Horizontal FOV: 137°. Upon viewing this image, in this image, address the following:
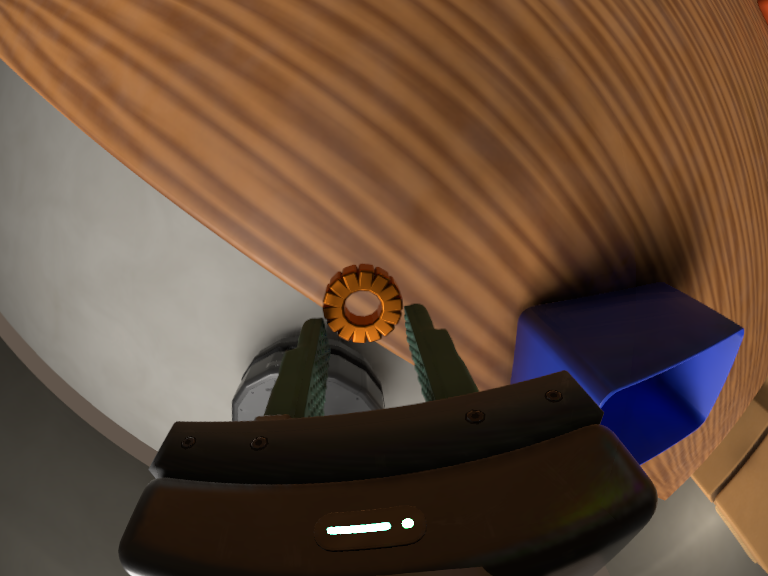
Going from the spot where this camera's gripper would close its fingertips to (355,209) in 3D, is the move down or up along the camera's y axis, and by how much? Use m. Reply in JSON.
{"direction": "up", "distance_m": 0.079}

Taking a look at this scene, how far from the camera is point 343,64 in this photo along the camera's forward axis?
0.627 feet

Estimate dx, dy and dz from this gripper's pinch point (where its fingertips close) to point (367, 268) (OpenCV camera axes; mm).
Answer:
(1, -30, -10)

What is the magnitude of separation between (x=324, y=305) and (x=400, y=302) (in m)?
0.037

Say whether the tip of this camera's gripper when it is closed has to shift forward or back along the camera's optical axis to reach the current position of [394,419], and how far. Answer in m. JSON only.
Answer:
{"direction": "back", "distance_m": 0.092}

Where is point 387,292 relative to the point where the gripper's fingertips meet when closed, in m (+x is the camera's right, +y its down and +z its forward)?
(0.011, -0.018, -0.008)

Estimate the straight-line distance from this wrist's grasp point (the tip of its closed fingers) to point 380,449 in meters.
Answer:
0.102

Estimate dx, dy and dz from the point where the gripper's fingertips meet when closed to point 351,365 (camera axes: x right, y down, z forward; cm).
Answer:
(-9.8, 23.4, 86.8)

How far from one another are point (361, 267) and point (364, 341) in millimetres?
39

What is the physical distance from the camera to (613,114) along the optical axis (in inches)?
8.38

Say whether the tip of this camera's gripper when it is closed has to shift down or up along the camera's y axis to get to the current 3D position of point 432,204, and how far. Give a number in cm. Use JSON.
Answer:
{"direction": "up", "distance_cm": 8.4}

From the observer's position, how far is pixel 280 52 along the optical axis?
18.2 cm

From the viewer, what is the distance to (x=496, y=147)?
222 mm

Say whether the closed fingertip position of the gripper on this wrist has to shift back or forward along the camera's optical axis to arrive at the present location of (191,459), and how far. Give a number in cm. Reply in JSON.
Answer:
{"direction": "back", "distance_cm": 10.3}

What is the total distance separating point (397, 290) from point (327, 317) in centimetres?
3.7

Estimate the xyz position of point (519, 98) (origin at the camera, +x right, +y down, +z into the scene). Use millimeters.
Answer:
(107, -150, 207)

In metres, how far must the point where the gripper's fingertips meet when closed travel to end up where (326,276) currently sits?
0.098

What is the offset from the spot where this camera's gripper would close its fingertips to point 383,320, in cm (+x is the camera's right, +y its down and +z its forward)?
(0.9, -0.4, -0.2)

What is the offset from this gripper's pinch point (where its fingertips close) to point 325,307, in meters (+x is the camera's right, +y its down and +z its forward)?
(-0.020, -0.011, -0.007)

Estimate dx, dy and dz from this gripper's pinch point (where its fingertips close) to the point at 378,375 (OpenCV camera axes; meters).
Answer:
(-0.013, 0.326, 1.076)
